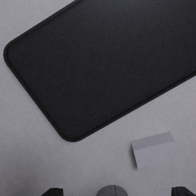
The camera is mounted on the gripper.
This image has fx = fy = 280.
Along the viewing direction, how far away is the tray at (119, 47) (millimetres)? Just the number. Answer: 367
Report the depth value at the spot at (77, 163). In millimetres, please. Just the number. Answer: 429
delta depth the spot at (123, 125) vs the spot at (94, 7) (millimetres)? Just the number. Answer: 57
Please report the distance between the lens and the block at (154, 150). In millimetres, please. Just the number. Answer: 388
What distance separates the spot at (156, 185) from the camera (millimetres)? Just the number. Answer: 444
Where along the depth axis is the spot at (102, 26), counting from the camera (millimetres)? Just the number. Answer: 359
